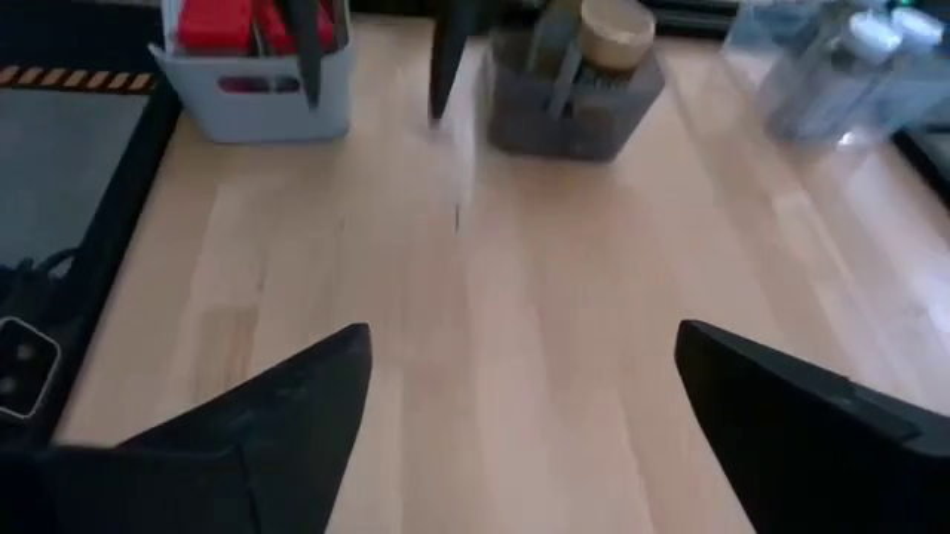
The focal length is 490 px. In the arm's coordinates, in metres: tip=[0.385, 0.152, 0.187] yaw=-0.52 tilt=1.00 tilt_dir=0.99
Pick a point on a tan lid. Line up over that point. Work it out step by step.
Tan lid: at (618, 22)
Going straight down, the gripper lands at: (464, 512)
Offset right in the picture: about 0.105 m
Offset up in the picture: about 0.316 m
Picture right, in the arm's axes = (cos(yaw), sin(yaw)) = (cos(-0.52), sin(-0.52)) = (0.868, -0.497)
Picture up, in the arm's axes = (-sin(yaw), cos(yaw)) = (0.497, 0.868)
Move = offset right * picture right + offset up * picture up = 0.105 * (0.868, -0.497) + 0.316 * (0.497, 0.868) = (0.248, 0.222) m
Target = tip + move = (0.385, 0.152) + (0.248, 0.222) = (0.633, 0.374) m
Length of the move = sqrt(0.248^2 + 0.222^2) = 0.333 m
Lined up before moving (within 0.02 m)? 0.333 >= 0.02, so no
